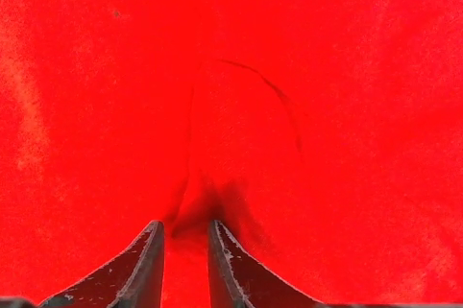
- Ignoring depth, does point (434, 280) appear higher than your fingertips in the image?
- No
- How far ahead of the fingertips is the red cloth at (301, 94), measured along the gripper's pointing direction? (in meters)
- Approximately 0.035 meters
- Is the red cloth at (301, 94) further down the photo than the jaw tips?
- No
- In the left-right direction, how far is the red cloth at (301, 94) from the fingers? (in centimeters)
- Right by 4.4 centimeters
